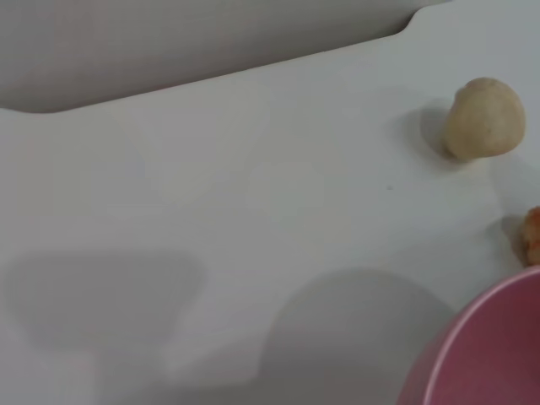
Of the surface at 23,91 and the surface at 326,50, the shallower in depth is the surface at 23,91.
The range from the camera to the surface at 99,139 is 34.3 cm.
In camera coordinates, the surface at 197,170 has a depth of 34.8 cm.
